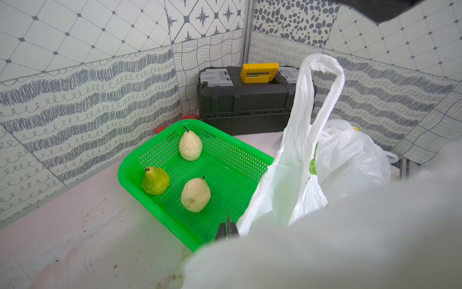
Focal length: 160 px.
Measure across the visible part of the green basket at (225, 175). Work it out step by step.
True size ≈ 26.3 cm
Opposite edges: (155, 217), (231, 135)
Size in pixels = sqrt((231 - 155)^2 + (217 - 135)^2) = 112 px
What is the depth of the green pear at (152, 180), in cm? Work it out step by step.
True size ≈ 6.3 cm
Opposite edges: (143, 179), (169, 183)
Size in pixels = sqrt((169 - 143)^2 + (183 - 179)^2) = 26 px
Distance from the camera = focal length * true size / size in pixels = 160 * 6.3 / 26 = 38.8 cm
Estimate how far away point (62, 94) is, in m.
0.368
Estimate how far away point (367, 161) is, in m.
0.370
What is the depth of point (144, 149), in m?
0.427
